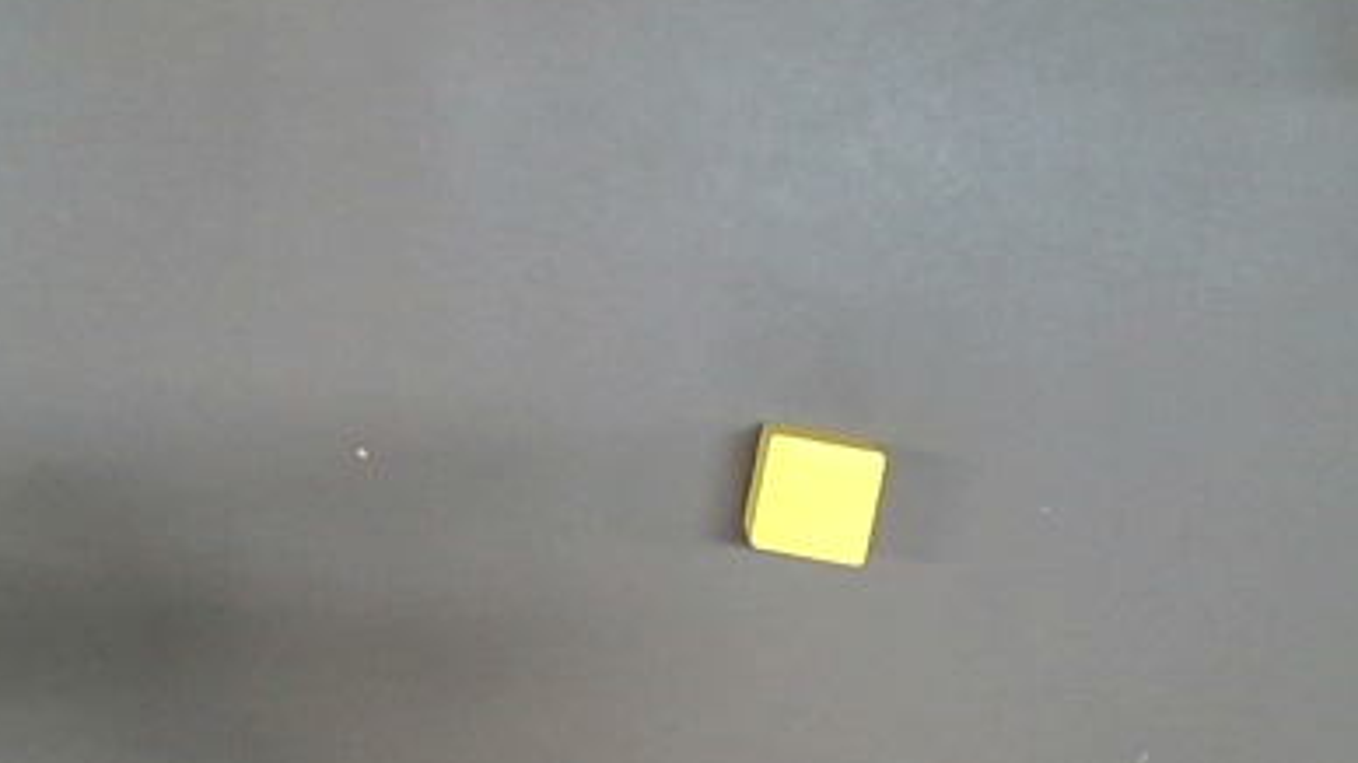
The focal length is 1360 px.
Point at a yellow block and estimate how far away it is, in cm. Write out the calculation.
Location: (817, 481)
Endpoints: (754, 484), (877, 509)
Size in the image = sqrt((877 - 754)^2 + (509 - 484)^2) = 126 px
True size ≈ 5.3 cm
Depth = focal length * true size / size in the image = 1360 * 5.3 / 126 = 57.2 cm
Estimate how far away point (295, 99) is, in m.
0.600
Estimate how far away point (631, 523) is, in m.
0.626
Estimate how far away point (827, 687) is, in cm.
63.5
